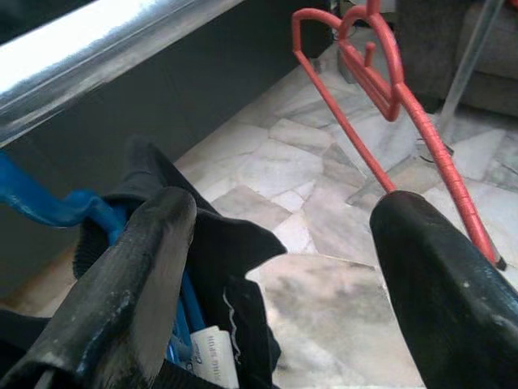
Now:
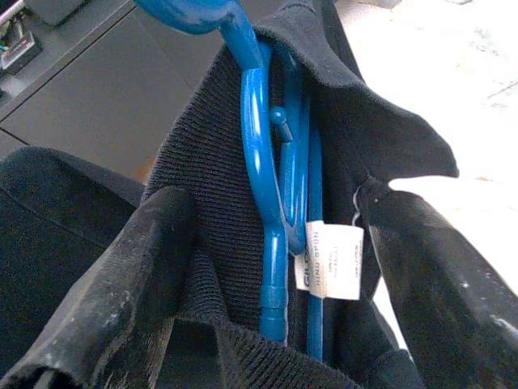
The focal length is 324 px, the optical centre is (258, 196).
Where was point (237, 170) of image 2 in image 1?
hidden
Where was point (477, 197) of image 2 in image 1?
[354, 280]
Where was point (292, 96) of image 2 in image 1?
hidden
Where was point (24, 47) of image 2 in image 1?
out of view
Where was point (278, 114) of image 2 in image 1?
hidden
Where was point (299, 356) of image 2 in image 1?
on the gripper
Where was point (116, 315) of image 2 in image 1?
on the gripper
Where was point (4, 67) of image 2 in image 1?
out of view
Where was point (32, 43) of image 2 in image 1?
out of view
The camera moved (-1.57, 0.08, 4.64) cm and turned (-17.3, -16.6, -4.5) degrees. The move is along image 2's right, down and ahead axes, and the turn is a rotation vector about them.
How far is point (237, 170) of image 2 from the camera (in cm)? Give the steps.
Same point in image 1: hidden, so can't triangulate
Depth ≈ 10.4 cm
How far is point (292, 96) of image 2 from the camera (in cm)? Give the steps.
Same point in image 1: hidden, so can't triangulate
Depth ≈ 10.7 cm
